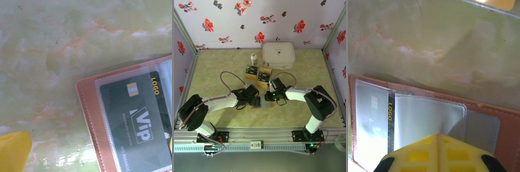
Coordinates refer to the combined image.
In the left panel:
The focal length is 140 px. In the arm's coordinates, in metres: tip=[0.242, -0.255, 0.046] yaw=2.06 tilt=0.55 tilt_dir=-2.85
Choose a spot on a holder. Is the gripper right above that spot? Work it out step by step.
Holder: at (92, 107)
Where the gripper would land: (96, 121)
Error right in the picture ≈ -0.004 m
Error up in the picture ≈ 0.011 m
Picture right, in the arm's axes = (cos(yaw), sin(yaw)) = (cos(2.06), sin(2.06)) = (-0.470, 0.883)
Picture up, in the arm's axes = (-sin(yaw), cos(yaw)) = (-0.883, -0.470)
Move = error right × picture right + error up × picture up = -0.004 × (-0.470, 0.883) + 0.011 × (-0.883, -0.470) = (-0.008, -0.009) m
Target = tip + move = (0.242, -0.255) + (-0.008, -0.009) = (0.234, -0.264) m
Distance to move = √((-0.008)² + (-0.009)²) = 0.012 m
Lined up (within 0.02 m)? 0.012 < 0.02, so yes
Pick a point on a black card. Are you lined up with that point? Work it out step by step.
Black card: at (138, 122)
Where the gripper would land: (96, 121)
Error right in the picture ≈ 0.037 m
Error up in the picture ≈ -0.001 m
Picture right, in the arm's axes = (cos(yaw), sin(yaw)) = (cos(2.06), sin(2.06)) = (-0.470, 0.883)
Picture up, in the arm's axes = (-sin(yaw), cos(yaw)) = (-0.883, -0.470)
Move = error right × picture right + error up × picture up = 0.037 × (-0.470, 0.883) + (-0.001) × (-0.883, -0.470) = (-0.017, 0.033) m
Target = tip + move = (0.242, -0.255) + (-0.017, 0.033) = (0.225, -0.222) m
Distance to move = √((-0.017)² + 0.033²) = 0.037 m
Lined up (within 0.02 m)? 0.037 ≥ 0.02, so no
